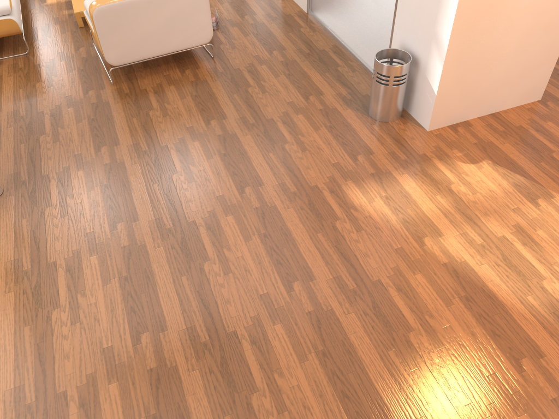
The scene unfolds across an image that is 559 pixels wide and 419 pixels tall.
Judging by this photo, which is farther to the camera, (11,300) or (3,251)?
(3,251)

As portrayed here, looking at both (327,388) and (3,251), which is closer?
(327,388)

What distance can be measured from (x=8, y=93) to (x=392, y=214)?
3.24m

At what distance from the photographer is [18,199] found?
3.07 meters

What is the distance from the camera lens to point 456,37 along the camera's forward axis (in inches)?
117

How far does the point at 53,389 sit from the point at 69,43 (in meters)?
3.48

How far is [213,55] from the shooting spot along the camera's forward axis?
4307 millimetres

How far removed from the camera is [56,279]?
2.62 metres

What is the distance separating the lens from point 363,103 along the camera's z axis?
3.71m

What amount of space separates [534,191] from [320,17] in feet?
8.74

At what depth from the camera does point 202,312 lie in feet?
8.02

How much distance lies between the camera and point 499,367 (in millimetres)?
2198

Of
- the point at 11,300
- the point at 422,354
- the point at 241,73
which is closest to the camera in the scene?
the point at 422,354

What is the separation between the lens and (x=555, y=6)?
3094 mm

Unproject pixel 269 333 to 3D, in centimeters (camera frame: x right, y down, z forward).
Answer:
(-5, 60, 235)

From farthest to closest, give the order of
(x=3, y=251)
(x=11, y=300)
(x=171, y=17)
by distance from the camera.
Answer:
(x=171, y=17)
(x=3, y=251)
(x=11, y=300)

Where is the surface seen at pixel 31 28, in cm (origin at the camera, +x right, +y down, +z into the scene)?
(-245, -180, 480)

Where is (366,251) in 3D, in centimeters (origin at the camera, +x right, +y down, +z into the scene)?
(48, 23, 270)

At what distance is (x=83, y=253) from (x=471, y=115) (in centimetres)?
277

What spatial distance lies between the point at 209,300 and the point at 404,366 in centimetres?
100

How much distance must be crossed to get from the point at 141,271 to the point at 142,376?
0.61m

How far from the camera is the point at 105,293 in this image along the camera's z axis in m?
2.54

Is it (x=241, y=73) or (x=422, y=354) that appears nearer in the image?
(x=422, y=354)
